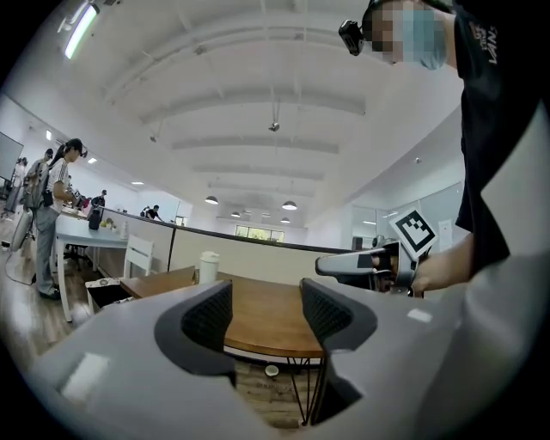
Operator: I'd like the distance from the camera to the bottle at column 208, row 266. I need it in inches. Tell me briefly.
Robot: The depth of the bottle at column 208, row 266 is 19.3 inches.
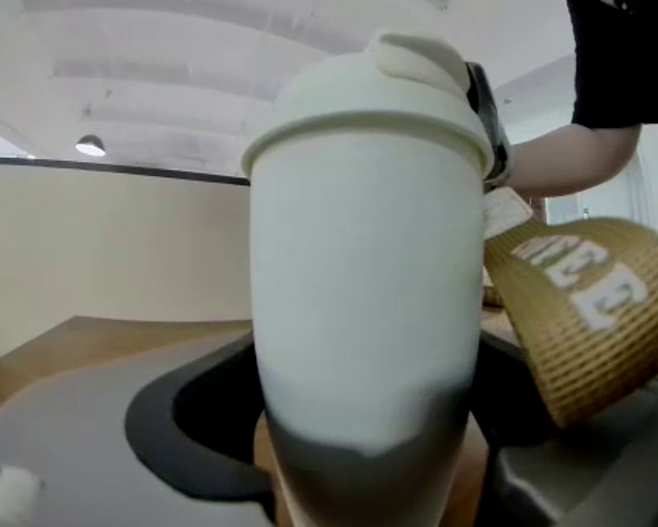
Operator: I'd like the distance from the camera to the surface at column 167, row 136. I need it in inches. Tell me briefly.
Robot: The depth of the surface at column 167, row 136 is 161.1 inches.
